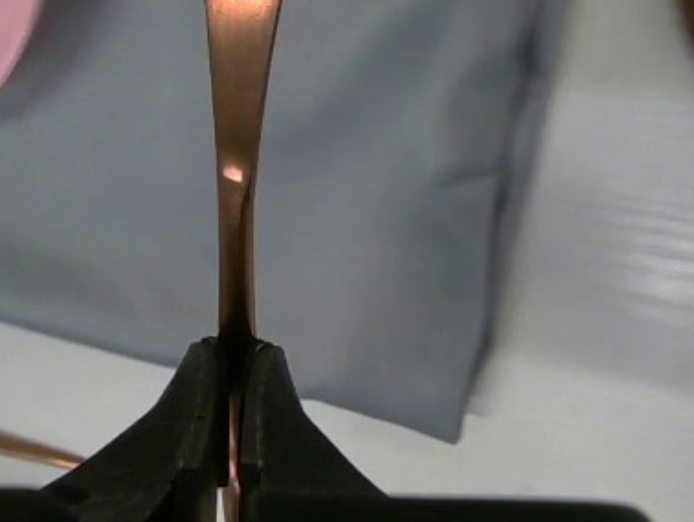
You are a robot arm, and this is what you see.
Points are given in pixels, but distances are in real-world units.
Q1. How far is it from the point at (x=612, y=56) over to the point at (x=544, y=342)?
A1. about 8.7 centimeters

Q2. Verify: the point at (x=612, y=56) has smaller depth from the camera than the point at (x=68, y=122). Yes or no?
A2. yes

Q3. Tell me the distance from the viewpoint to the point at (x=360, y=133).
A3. about 20.5 centimeters

